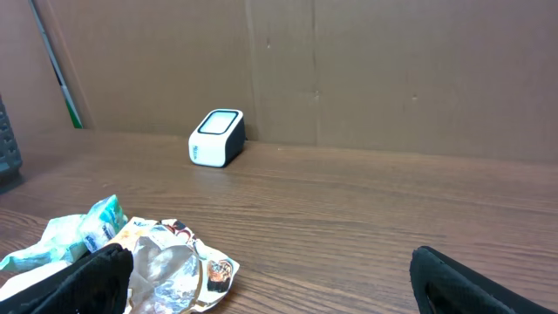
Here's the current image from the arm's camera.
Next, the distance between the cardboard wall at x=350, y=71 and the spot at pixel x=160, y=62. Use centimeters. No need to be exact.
It comes to 48cm.
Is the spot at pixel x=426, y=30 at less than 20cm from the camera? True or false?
False.
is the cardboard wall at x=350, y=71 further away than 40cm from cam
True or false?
True.
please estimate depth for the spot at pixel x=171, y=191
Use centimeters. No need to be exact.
Looks like 51cm.
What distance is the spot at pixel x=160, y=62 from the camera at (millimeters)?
Somewhere near 726mm.
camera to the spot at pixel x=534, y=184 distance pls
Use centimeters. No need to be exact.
About 44cm from the camera.
